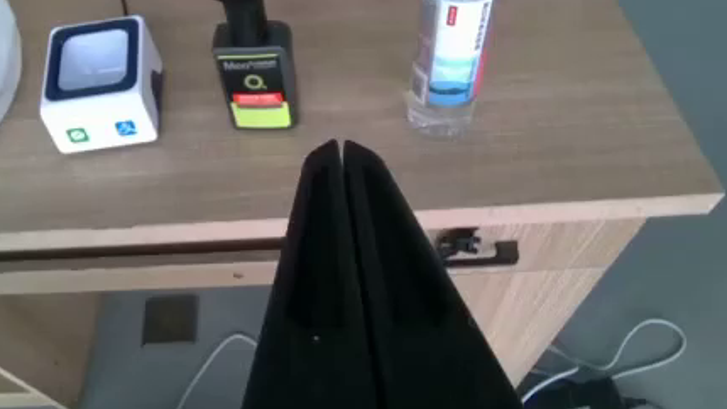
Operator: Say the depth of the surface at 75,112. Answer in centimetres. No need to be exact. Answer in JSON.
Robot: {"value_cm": 46}
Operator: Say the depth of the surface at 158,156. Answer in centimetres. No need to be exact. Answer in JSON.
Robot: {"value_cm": 50}
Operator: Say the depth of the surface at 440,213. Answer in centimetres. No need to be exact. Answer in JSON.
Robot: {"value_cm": 49}
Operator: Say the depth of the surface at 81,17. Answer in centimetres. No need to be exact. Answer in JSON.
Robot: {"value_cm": 59}
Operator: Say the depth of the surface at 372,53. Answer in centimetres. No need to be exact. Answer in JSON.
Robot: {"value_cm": 59}
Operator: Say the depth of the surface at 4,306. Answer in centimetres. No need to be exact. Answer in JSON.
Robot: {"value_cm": 89}
